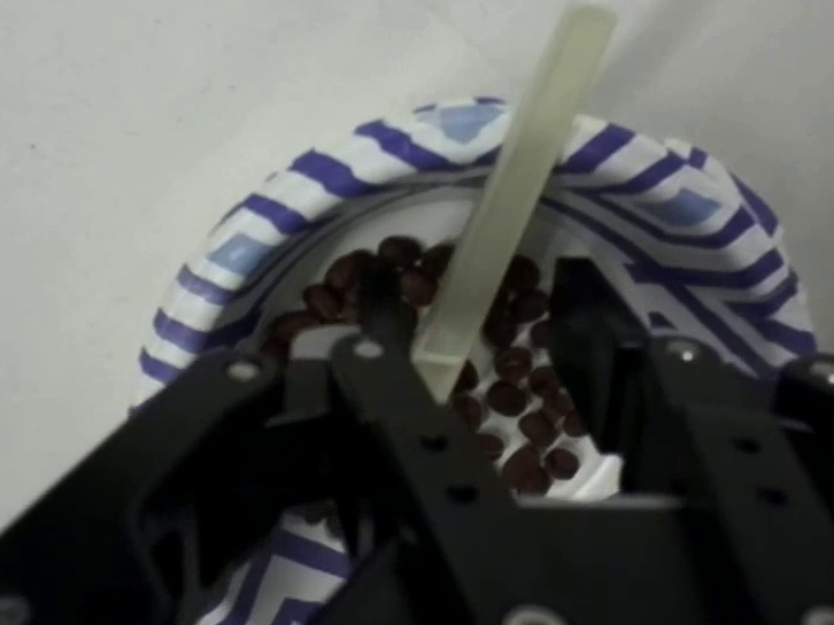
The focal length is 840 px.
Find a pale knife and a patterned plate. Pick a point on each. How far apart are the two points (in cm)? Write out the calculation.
Pale knife: pixel (520, 164), depth ≈ 16.0 cm
Patterned plate: pixel (280, 206), depth ≈ 16.1 cm
Gap in the image plane ≈ 4.6 cm
Depth gap = 16.1 − 16.0 = 0.1 cm
Straight-line distance = √(gap in the image plane² + depth gap²) = √(4.6² + 0.1²) = 4.6 cm
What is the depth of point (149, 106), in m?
0.192
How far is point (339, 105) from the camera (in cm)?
19.6
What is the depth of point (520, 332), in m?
0.210
